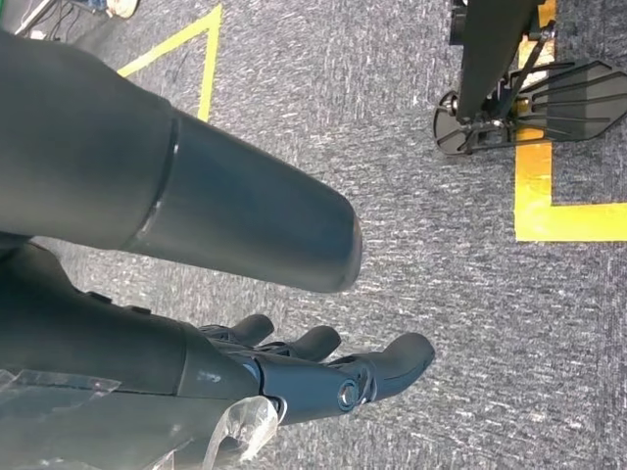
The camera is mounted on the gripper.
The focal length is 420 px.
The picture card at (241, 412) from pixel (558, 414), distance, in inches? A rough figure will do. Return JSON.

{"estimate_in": null}

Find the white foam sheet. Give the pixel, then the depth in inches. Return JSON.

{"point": null, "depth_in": null}

